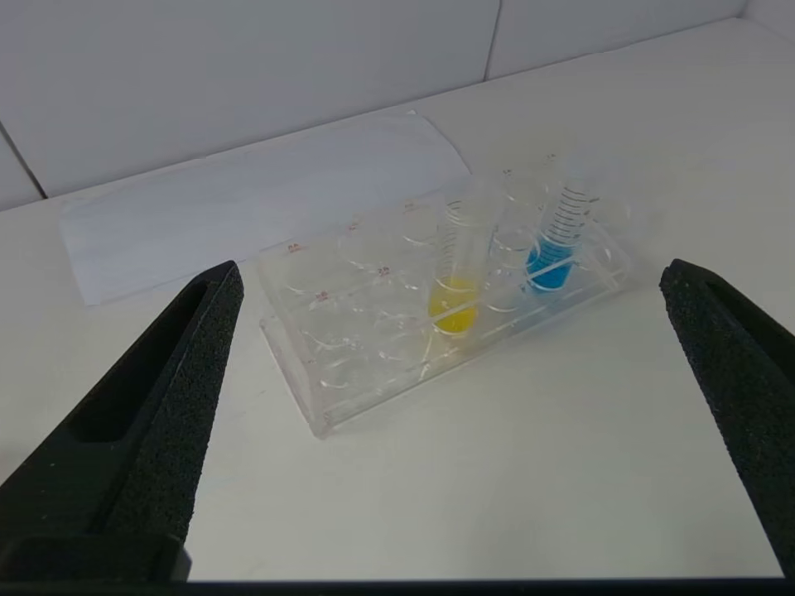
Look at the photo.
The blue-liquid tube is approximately 2.3 centimeters in width.
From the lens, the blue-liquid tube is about 29.4 centimeters away.
